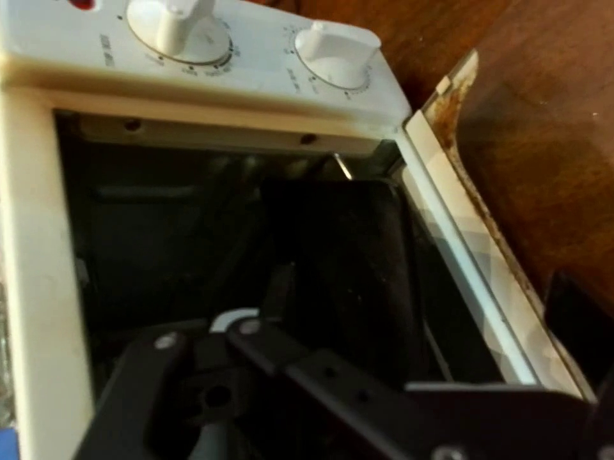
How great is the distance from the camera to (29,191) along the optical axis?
137mm

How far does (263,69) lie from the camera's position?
204 millimetres

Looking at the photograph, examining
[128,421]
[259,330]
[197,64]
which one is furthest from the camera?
[197,64]

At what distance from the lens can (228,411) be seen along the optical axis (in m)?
0.117

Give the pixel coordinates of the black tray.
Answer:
(359, 255)

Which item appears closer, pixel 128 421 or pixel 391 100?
pixel 128 421

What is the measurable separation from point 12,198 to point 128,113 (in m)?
0.052

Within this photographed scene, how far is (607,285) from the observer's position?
0.625ft

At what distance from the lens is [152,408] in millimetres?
88

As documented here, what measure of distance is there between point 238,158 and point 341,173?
5.2 cm

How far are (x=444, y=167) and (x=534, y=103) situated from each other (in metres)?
0.050

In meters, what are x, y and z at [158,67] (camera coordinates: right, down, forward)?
(-0.054, -0.060, 0.176)

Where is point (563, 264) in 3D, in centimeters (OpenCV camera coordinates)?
(11.5, 1.6, 20.6)

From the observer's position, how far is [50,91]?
0.517ft

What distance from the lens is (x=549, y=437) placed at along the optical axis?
0.266 ft

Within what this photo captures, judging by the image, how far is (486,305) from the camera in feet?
0.664

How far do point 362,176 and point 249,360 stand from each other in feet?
0.539
